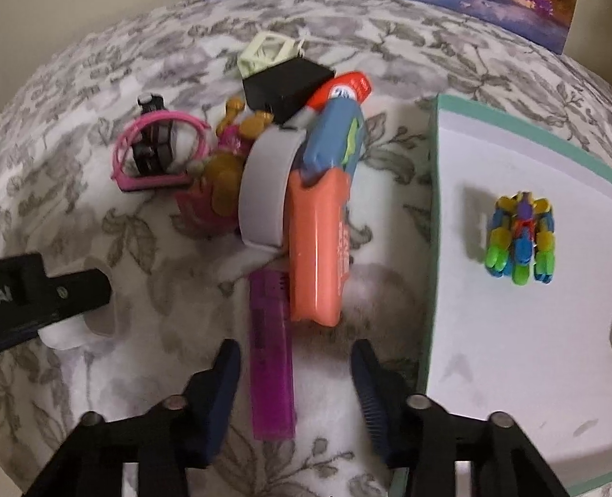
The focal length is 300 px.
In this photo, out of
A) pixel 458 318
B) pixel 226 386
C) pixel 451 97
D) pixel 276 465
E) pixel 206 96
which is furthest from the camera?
pixel 206 96

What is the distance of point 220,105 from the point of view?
0.666 feet

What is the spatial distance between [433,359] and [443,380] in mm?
12

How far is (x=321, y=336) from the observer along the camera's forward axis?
134mm

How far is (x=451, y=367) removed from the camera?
0.12 m

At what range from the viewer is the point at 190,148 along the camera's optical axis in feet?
0.61

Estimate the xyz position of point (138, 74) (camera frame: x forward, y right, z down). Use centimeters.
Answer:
(22.5, -16.6, -18.1)

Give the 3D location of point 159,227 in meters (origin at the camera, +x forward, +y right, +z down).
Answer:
(0.163, -0.088, -0.014)

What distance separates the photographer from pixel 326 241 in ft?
0.39

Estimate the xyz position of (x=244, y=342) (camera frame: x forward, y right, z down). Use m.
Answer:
(0.135, -0.030, 0.045)

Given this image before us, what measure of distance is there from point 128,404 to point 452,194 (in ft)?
0.72

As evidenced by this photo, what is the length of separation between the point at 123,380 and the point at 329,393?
11.1 cm

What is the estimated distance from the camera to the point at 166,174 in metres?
0.18

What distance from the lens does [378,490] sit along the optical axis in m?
0.10

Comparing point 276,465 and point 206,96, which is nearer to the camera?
point 276,465

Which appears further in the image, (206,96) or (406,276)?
(206,96)

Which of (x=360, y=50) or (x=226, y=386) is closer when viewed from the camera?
(x=226, y=386)

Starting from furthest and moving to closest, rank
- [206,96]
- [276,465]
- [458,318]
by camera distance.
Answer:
1. [206,96]
2. [458,318]
3. [276,465]

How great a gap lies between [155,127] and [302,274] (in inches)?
5.29

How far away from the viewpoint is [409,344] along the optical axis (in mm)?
130

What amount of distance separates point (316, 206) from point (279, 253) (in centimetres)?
3.9

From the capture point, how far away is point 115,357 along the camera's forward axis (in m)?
0.13

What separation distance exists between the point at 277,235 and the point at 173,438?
92 millimetres
